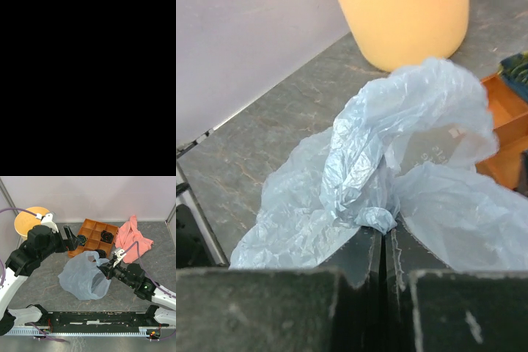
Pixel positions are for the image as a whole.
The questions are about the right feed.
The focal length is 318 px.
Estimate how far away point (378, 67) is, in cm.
58.8
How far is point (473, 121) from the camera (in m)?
0.153
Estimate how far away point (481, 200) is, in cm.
15.2
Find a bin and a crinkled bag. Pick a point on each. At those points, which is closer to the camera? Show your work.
Bin: at (405, 30), depth ≈ 48.8 cm
Crinkled bag: at (402, 146), depth ≈ 12.9 cm
Compare the depths: 12.9 < 48.8
Closer to the camera: crinkled bag
